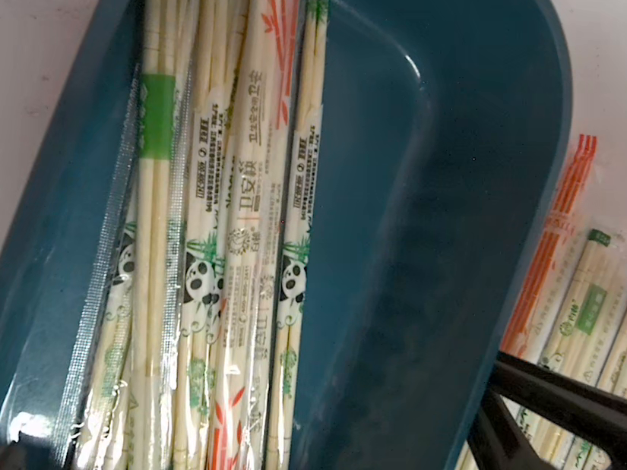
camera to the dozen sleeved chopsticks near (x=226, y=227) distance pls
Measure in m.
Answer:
~0.195 meters
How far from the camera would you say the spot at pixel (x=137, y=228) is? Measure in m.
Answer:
~0.177 meters
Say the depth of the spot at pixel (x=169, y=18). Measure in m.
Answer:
~0.166 meters
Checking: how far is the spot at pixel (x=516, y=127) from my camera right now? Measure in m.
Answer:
~0.204 meters
